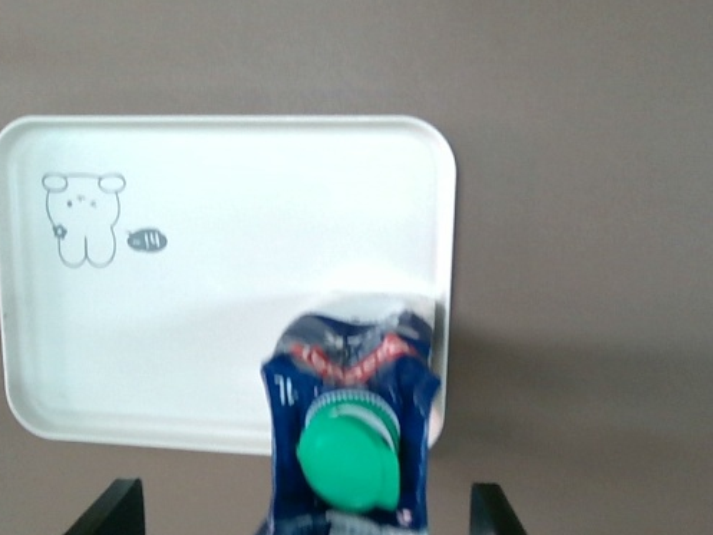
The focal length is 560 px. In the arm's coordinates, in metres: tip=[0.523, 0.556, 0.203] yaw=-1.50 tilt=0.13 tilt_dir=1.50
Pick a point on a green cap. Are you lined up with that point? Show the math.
Green cap: pixel (350, 436)
Spot straight below the gripper: (327, 460)
Gap right in the picture ≈ 0.009 m
Gap up in the picture ≈ 0.008 m
Picture right, in the arm's axes = (cos(yaw), sin(yaw)) = (cos(-1.50), sin(-1.50)) = (0.071, -0.997)
Picture up, in the arm's axes = (-sin(yaw), cos(yaw)) = (0.997, 0.071)
Move = gap right × picture right + gap up × picture up = 0.009 × (0.071, -0.997) + 0.008 × (0.997, 0.071) = (0.009, -0.008) m
Goal = tip + move = (0.523, 0.556) + (0.009, -0.008) = (0.532, 0.548) m
Distance to move = √(0.009² + (-0.008)²) = 0.012 m
Lined up (within 0.02 m)? 0.012 < 0.02, so yes
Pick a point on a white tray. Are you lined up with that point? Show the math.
White tray: pixel (149, 293)
Spot straight below the gripper: (327, 460)
Gap right in the picture ≈ -0.147 m
Gap up in the picture ≈ 0.042 m
Picture right, in the arm's axes = (cos(yaw), sin(yaw)) = (cos(-1.50), sin(-1.50)) = (0.071, -0.997)
Picture up, in the arm's axes = (-sin(yaw), cos(yaw)) = (0.997, 0.071)
Move = gap right × picture right + gap up × picture up = -0.147 × (0.071, -0.997) + 0.042 × (0.997, 0.071) = (0.031, 0.150) m
Goal = tip + move = (0.523, 0.556) + (0.031, 0.150) = (0.554, 0.706) m
Distance to move = √(0.031² + 0.150²) = 0.153 m
Lined up (within 0.02 m)? 0.153 ≥ 0.02, so no
